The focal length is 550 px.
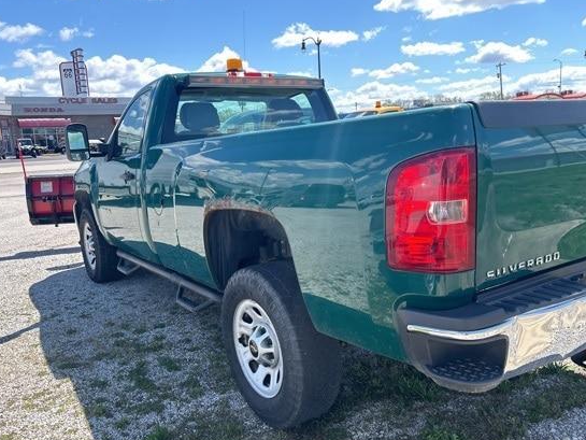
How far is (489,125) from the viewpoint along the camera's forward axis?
201 cm

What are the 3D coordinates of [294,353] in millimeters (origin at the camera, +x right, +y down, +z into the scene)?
(5, 649, 2665)

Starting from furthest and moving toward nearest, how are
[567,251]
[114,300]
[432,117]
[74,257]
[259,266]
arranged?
[74,257]
[114,300]
[259,266]
[567,251]
[432,117]

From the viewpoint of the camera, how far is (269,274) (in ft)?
9.32

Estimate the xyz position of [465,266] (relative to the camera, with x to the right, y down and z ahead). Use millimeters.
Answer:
(635, 171, 2021)

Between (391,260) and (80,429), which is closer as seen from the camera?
(391,260)

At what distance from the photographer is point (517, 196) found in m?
2.11

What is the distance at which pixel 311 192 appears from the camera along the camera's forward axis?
2.42 meters

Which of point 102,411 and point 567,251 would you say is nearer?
point 567,251

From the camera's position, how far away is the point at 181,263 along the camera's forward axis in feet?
12.7

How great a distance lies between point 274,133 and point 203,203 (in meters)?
0.78

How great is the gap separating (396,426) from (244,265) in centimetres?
133

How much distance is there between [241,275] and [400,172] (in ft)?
4.19

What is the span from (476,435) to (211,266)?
1.80m

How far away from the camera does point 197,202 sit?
3.36m

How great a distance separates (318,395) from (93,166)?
377 centimetres

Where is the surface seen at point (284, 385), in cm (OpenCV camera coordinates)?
(-4, 84, 278)

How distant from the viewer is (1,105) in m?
58.7

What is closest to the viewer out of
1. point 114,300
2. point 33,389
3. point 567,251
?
point 567,251

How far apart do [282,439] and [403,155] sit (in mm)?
1683

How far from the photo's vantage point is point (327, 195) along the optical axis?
92.0 inches

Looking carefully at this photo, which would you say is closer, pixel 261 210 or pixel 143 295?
pixel 261 210

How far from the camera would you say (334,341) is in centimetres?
275
